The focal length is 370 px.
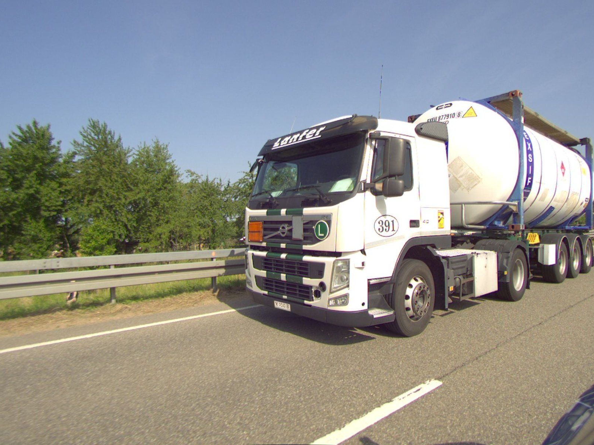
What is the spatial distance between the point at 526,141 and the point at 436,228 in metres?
3.72

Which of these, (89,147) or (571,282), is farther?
(89,147)

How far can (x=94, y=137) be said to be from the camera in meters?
32.7

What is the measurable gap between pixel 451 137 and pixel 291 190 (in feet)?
13.3

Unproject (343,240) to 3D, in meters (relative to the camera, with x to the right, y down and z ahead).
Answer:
(0.58, 0.22, 4.66)

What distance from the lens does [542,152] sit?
315 inches

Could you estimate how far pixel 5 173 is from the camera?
93.1 feet

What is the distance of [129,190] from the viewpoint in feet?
113

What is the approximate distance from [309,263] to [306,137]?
1.87 meters

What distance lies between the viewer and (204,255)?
7.51m

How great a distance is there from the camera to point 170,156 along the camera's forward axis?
36525mm

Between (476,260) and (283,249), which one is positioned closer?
(283,249)

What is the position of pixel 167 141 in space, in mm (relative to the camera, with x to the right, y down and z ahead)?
(-12846, -7750, 36424)

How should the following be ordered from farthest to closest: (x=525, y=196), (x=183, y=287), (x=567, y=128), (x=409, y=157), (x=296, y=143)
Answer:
(x=183, y=287) > (x=567, y=128) > (x=525, y=196) > (x=296, y=143) > (x=409, y=157)

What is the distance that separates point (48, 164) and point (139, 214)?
843 centimetres

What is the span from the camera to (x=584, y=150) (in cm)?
1146

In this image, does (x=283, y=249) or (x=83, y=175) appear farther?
(x=83, y=175)

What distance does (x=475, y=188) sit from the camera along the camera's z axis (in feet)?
24.2

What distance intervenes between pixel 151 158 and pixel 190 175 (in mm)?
7362

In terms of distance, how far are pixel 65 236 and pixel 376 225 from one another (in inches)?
1503

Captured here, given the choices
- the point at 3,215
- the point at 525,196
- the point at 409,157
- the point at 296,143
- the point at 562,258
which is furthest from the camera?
the point at 3,215

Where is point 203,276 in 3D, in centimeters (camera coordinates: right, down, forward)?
(-183, 101, 720)

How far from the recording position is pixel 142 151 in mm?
35271
